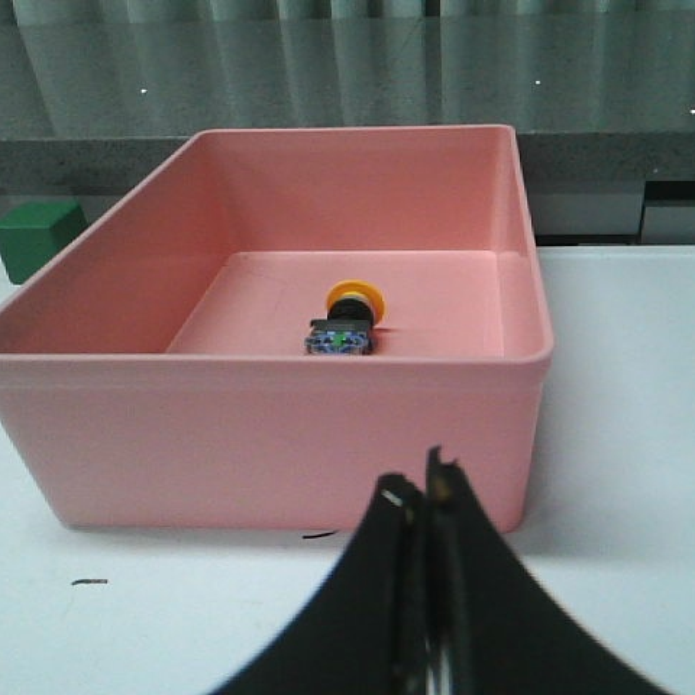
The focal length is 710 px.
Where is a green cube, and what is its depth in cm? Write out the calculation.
Pixel: (35, 230)
Edge pixels: (1, 257), (78, 203)
Apparent size = √((78 - 1)² + (257 - 203)²) = 94 px
True size ≈ 6.9 cm
Depth = focal length · true size / apparent size = 710 · 6.9 / 94 = 52.1 cm
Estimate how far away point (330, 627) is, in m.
0.072
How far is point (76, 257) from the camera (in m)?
0.367
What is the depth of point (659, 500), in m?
0.338
